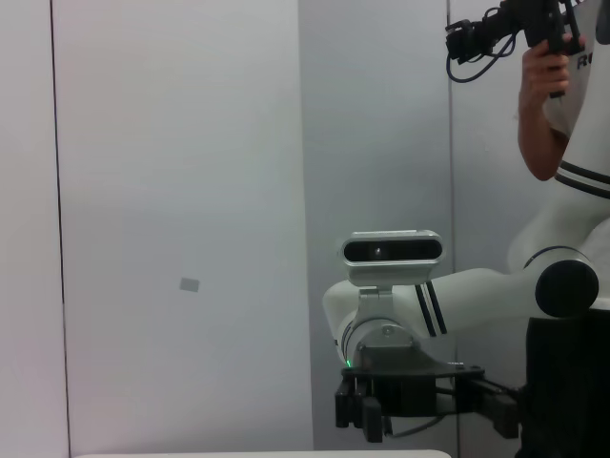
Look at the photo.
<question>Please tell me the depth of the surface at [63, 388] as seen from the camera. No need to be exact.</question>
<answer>807 mm</answer>
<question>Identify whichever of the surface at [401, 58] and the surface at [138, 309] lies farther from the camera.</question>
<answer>the surface at [401, 58]</answer>
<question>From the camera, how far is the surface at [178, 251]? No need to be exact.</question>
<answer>854 mm</answer>
